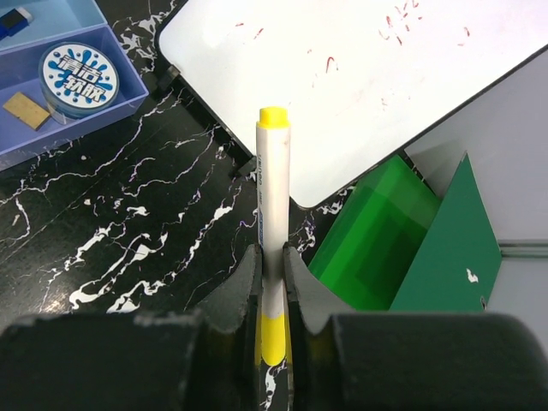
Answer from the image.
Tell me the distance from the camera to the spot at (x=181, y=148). Its depth is about 421 mm.
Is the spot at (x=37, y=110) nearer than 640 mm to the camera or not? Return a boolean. true
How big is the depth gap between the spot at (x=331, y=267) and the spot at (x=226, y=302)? Approximately 431 mm.
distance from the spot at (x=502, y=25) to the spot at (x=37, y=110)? The distance is about 490 mm.
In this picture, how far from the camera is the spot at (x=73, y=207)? That's 355 mm.
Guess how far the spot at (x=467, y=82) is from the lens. About 383 mm from the camera.
